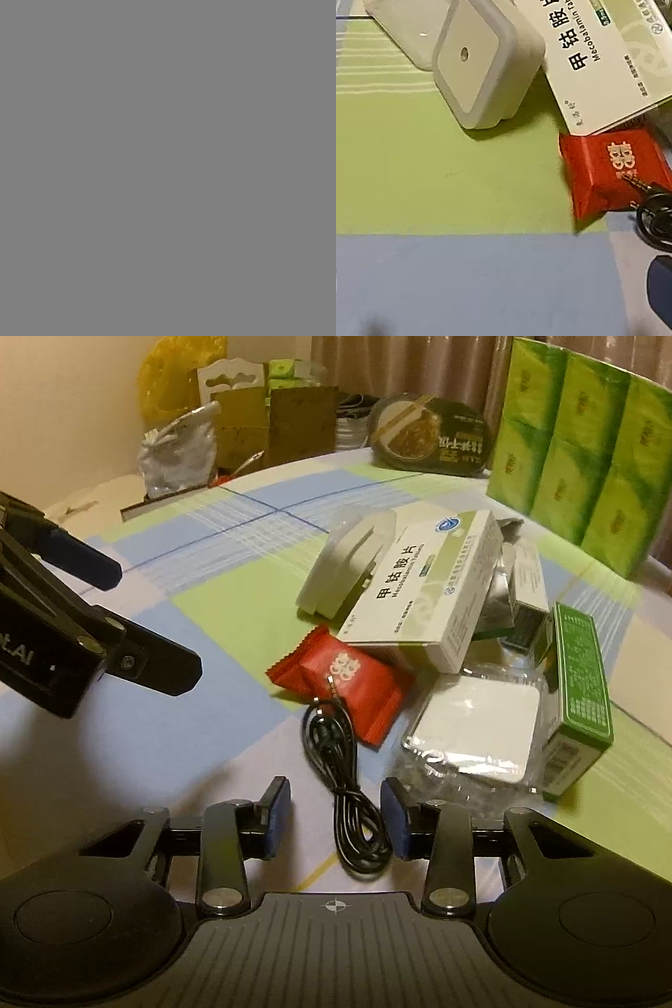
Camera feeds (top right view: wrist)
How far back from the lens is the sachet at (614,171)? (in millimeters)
~226 millimeters.

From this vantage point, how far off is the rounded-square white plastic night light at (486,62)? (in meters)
~0.233 meters.

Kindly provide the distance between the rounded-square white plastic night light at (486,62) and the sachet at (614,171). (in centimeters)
~8.2 centimeters.

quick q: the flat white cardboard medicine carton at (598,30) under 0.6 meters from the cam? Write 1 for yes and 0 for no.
1

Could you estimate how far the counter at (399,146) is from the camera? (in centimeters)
~25.5 centimeters.

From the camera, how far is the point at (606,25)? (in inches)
~9.5 inches.

